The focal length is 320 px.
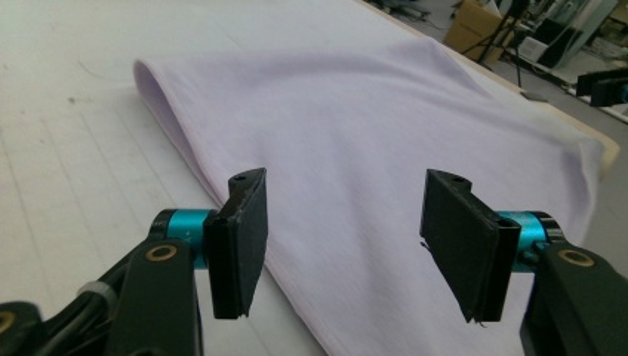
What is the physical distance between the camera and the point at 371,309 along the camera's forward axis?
158mm

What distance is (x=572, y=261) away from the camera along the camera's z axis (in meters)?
0.06

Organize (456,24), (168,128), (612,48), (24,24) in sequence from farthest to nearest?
(612,48) → (456,24) → (24,24) → (168,128)

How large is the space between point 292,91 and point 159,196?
0.16 m

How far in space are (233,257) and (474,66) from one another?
0.57 metres

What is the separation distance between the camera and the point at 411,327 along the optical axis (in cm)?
15.7

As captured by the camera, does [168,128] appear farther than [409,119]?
No

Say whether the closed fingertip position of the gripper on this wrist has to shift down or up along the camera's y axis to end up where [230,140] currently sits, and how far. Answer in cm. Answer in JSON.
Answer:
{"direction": "up", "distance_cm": 3.4}

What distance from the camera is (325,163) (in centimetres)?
23.2

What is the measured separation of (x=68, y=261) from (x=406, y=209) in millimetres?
188

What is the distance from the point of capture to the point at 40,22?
0.891 ft

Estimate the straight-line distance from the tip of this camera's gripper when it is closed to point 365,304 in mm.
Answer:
74

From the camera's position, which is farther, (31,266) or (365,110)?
(365,110)

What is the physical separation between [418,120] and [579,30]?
3541mm

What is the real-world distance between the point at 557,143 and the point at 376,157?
254mm

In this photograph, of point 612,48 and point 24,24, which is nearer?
point 24,24

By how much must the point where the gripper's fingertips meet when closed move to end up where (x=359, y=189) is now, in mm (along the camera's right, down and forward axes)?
(21, 0, 108)

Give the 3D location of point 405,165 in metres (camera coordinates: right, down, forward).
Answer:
(0.072, -0.010, 0.256)

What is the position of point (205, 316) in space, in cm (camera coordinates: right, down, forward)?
(-4.5, 5.7, 13.3)

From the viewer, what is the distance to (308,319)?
5.75 inches

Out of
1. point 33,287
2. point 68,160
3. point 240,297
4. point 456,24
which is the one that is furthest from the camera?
point 456,24

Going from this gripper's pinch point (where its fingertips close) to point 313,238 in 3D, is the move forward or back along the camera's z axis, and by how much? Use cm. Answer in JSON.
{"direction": "forward", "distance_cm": 6.8}

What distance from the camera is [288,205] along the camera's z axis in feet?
0.64

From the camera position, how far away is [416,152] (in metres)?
0.27

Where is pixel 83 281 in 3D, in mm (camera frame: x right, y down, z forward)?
(-98, 44, 135)

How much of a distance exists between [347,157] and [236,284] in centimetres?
18.0

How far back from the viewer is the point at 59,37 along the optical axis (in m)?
0.26
